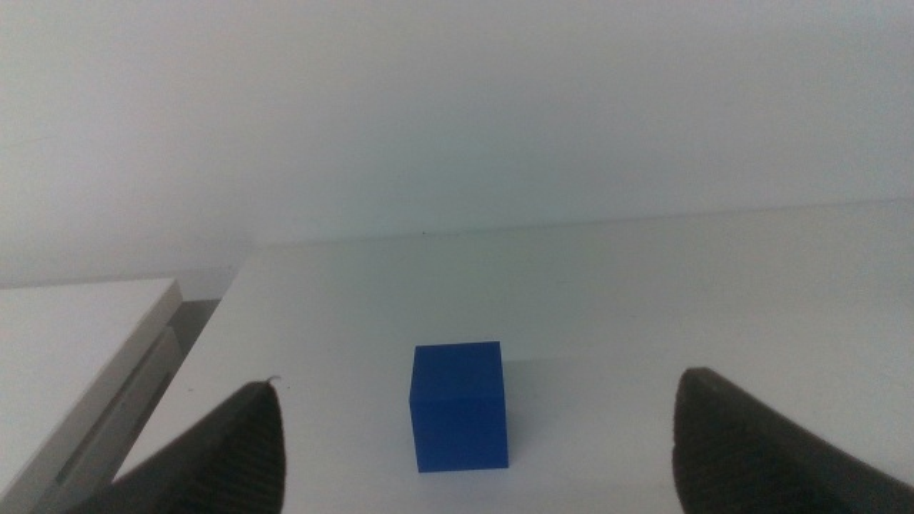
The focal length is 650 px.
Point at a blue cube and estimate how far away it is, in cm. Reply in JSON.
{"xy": [459, 383], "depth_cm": 34.7}
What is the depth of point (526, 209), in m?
0.626
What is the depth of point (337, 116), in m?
0.582
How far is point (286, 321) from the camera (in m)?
0.515
